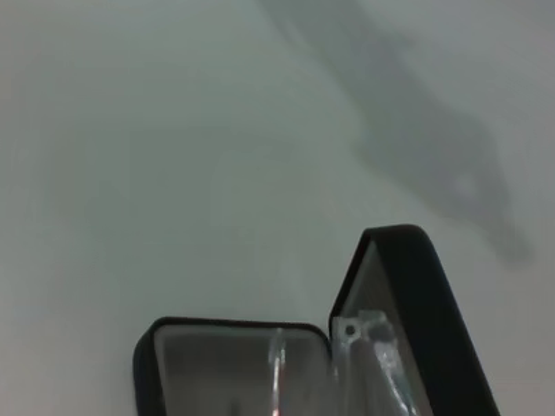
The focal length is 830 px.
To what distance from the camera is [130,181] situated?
11.40 inches

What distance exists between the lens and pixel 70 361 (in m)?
0.242

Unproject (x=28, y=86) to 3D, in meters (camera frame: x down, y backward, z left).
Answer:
(-0.043, -0.288, 0.087)

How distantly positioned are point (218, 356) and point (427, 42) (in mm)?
258

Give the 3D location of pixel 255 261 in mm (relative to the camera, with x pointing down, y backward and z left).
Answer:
(19, -301, 8)

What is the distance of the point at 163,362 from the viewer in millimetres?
242

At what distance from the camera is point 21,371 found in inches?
9.16

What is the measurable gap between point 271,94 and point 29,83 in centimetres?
10.9

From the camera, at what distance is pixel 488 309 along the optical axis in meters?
0.352

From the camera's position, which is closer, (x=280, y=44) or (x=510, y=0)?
(x=280, y=44)

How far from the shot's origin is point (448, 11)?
1.579 ft

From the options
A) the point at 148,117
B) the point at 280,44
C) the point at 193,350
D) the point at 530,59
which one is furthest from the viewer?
the point at 530,59

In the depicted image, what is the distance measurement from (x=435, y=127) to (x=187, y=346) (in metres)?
0.207

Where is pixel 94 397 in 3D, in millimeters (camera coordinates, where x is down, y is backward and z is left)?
(55, -240, 53)

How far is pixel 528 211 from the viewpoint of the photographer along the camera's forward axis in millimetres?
409

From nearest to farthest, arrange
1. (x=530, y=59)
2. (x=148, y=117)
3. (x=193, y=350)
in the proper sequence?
(x=193, y=350)
(x=148, y=117)
(x=530, y=59)

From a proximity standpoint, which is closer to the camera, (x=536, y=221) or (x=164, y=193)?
(x=164, y=193)

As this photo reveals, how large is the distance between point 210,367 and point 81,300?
44 millimetres

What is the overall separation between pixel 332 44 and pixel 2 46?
0.168 metres

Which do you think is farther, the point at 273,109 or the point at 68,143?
the point at 273,109

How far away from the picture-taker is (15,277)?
246mm

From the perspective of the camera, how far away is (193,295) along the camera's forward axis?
277mm
